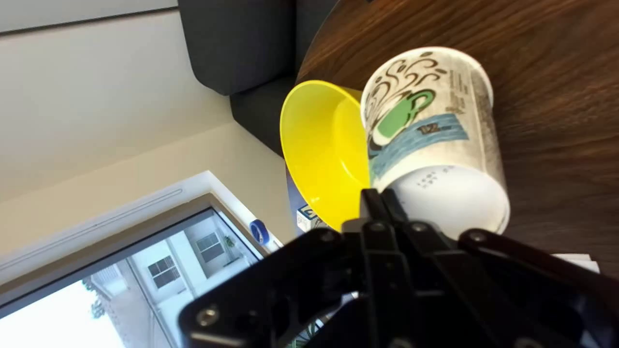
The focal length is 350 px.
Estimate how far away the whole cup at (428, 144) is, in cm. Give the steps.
Actual size: about 6.3 cm
Endpoints: (367, 154), (495, 135)
Size in pixels = sqrt((495 - 367)^2 + (154 - 135)^2) = 129 px
Depth = focal length * actual size / size in pixels = 350 * 6.3 / 129 = 17.1 cm
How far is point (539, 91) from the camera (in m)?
0.255
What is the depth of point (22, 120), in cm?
121.3
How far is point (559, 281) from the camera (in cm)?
9.8
